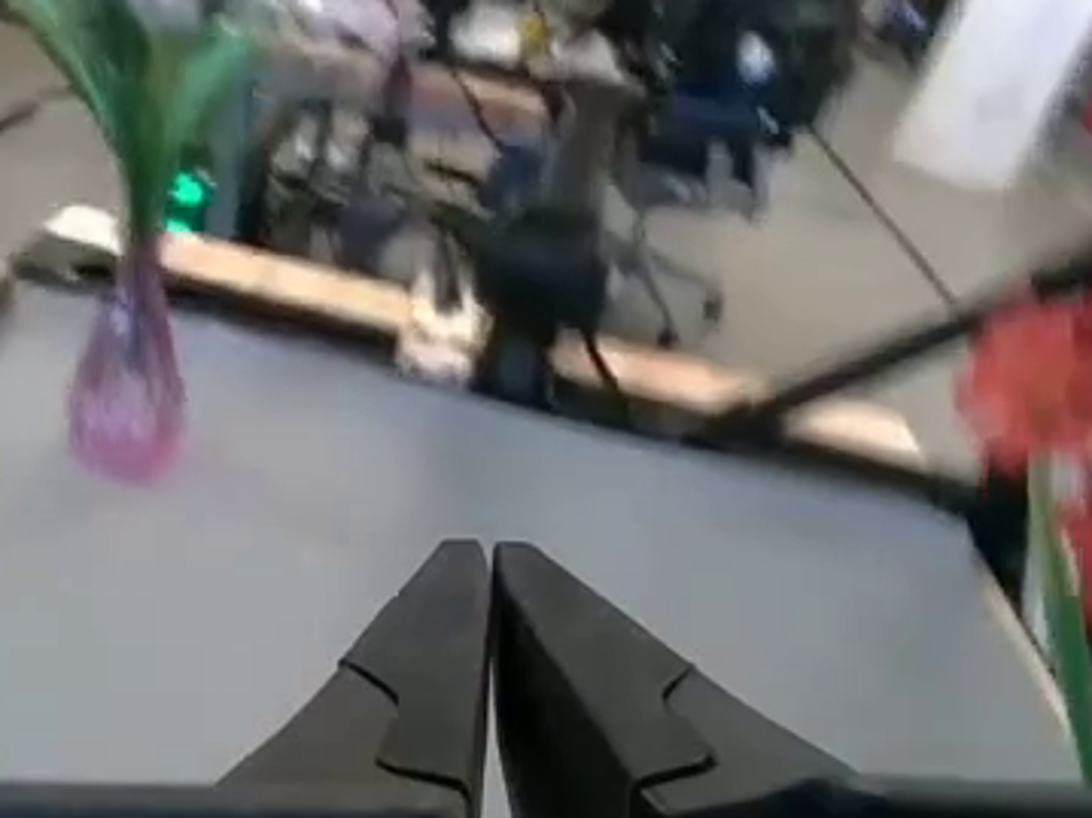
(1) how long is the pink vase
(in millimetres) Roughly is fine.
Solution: About 133 mm.
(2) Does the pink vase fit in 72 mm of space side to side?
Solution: Yes.
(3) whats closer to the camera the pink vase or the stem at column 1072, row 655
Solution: The stem.
